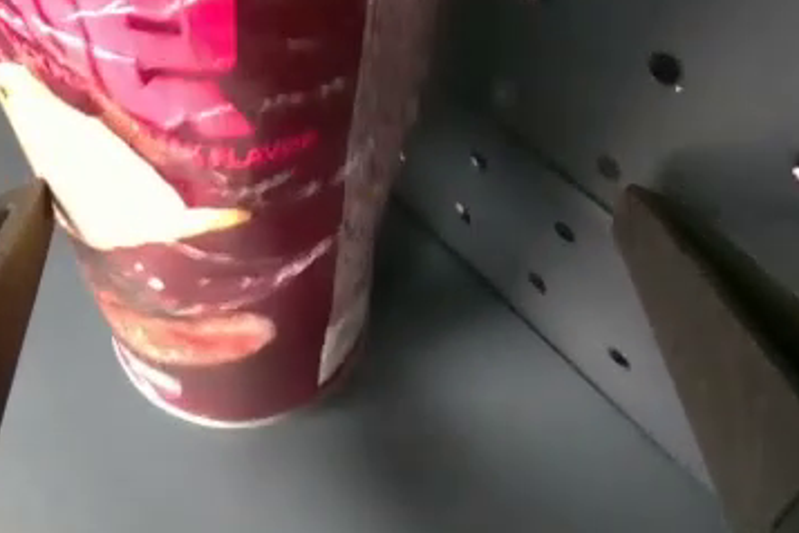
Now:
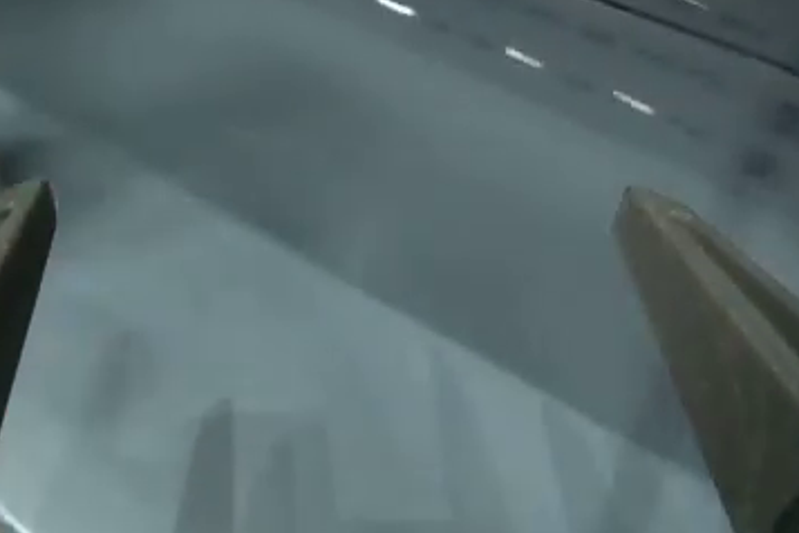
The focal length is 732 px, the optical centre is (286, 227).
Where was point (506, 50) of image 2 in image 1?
out of view
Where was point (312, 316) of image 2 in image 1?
out of view
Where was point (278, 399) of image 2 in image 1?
out of view
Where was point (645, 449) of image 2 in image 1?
out of view
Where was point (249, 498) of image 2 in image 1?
out of view
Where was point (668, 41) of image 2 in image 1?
out of view
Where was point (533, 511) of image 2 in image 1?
out of view
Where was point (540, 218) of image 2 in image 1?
out of view
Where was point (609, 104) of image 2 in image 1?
out of view
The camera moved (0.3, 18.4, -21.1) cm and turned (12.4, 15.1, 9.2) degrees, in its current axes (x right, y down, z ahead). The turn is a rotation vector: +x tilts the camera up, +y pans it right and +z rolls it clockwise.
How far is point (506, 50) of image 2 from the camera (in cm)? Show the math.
In image 1: out of view, so can't triangulate
Depth by eye ≈ 35.4 cm
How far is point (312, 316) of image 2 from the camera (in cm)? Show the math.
In image 1: out of view, so can't triangulate
Depth by eye ≈ 27.2 cm
